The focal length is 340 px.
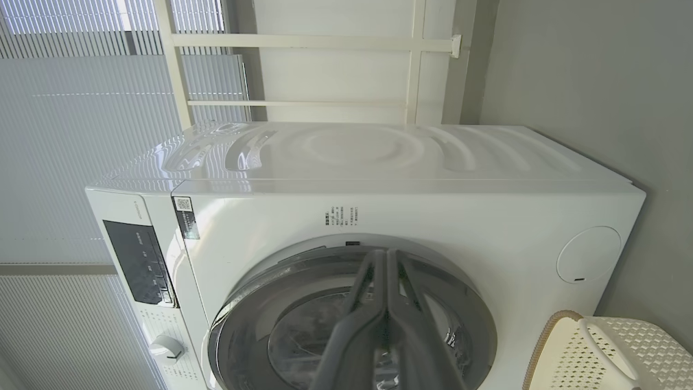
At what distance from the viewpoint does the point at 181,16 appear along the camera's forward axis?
105.2 cm

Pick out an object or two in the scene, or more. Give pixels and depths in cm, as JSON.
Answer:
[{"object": "white rail", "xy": [308, 42], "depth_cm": 107.4}]

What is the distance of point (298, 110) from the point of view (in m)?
1.176

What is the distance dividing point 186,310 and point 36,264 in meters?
1.372

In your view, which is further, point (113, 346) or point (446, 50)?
point (113, 346)

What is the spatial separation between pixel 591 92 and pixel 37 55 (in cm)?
156.5

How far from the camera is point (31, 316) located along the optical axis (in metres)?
1.510

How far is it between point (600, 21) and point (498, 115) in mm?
424

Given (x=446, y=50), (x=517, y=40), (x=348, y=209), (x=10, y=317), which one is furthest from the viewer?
(x=10, y=317)

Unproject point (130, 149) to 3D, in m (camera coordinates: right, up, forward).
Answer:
(-0.762, 0.161, 1.247)

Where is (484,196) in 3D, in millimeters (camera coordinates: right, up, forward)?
(176, -2, 419)

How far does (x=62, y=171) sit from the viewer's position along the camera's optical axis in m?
1.268

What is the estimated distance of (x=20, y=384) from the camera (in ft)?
5.739

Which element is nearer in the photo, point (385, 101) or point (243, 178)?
point (243, 178)

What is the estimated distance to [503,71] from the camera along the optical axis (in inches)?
36.45

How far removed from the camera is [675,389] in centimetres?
30.1

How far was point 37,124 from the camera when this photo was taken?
120.7cm

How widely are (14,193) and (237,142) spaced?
127.1 centimetres
